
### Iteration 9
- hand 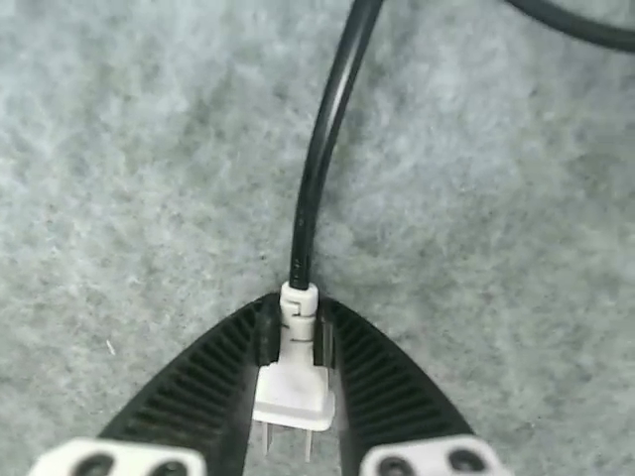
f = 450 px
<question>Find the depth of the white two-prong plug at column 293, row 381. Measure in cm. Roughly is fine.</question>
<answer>Roughly 12 centimeters</answer>
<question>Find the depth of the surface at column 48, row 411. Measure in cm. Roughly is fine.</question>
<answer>Roughly 13 centimeters</answer>
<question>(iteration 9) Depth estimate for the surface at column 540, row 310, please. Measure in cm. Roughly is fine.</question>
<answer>Roughly 12 centimeters</answer>

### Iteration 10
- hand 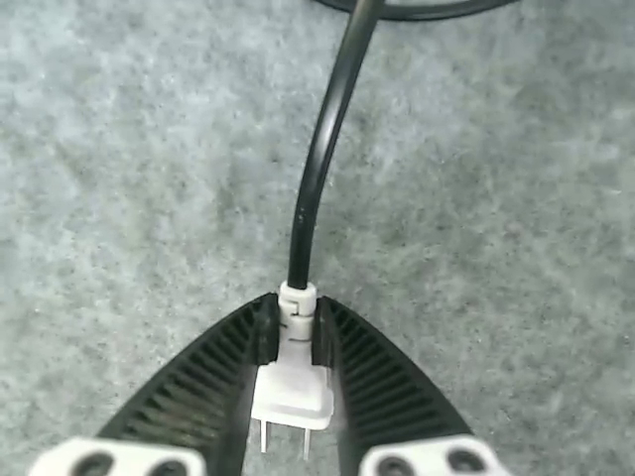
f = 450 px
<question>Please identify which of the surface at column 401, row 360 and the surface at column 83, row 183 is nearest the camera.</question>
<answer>The surface at column 401, row 360</answer>

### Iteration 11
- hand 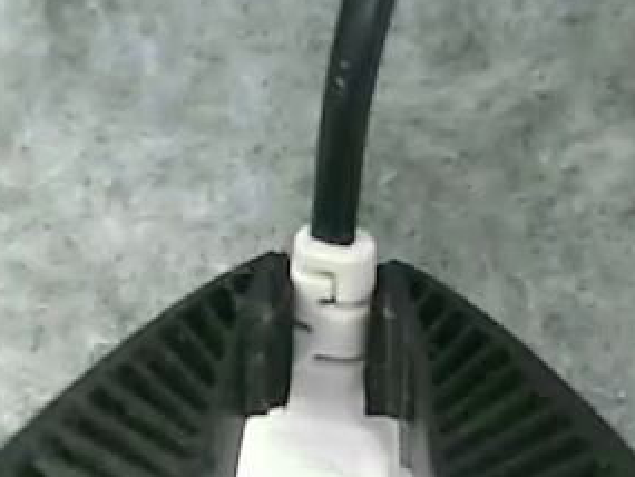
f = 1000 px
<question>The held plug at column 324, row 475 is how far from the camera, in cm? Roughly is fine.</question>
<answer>Roughly 13 centimeters</answer>

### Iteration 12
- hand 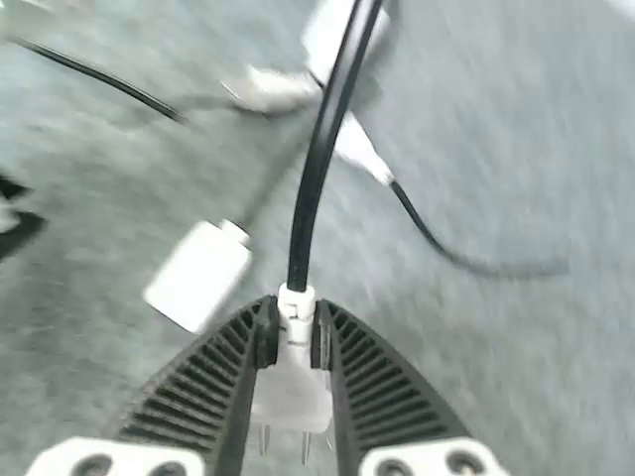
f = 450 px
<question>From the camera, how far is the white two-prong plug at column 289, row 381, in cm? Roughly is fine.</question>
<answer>Roughly 13 centimeters</answer>

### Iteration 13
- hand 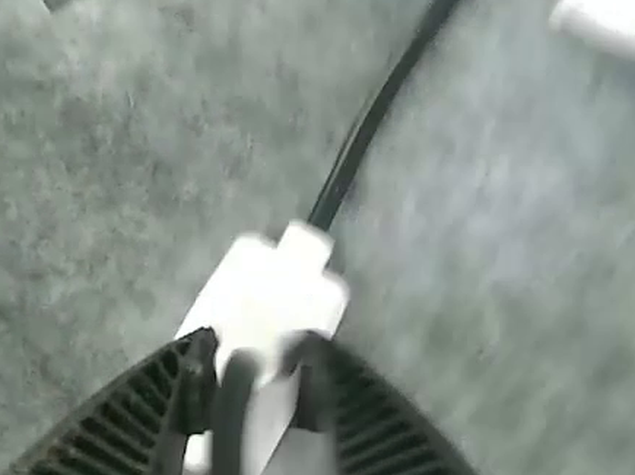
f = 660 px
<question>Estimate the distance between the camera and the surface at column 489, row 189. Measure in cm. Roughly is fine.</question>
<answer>Roughly 15 centimeters</answer>
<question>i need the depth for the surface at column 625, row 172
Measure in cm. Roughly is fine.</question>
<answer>Roughly 15 centimeters</answer>
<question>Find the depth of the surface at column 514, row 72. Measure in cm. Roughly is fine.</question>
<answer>Roughly 15 centimeters</answer>

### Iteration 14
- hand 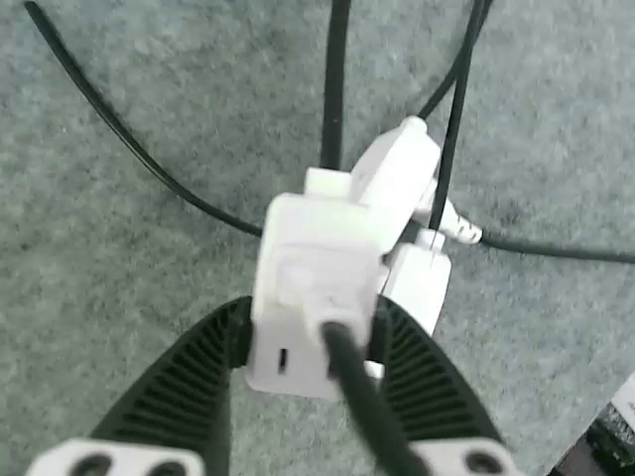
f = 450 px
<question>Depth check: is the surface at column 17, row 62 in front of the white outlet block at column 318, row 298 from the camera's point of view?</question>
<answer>No</answer>
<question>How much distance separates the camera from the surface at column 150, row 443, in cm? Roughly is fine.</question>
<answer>Roughly 8 centimeters</answer>
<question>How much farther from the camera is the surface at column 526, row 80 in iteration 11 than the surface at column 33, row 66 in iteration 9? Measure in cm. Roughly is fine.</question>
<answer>3 centimeters</answer>
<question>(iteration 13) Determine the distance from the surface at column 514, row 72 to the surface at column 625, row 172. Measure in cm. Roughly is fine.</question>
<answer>Roughly 3 centimeters</answer>
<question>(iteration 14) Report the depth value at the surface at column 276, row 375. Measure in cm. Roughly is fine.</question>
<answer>Roughly 11 centimeters</answer>
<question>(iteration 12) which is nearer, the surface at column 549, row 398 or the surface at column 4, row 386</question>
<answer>The surface at column 4, row 386</answer>
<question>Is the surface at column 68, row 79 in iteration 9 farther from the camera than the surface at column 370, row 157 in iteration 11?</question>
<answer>No</answer>
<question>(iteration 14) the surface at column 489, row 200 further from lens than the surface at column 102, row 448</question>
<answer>Yes</answer>
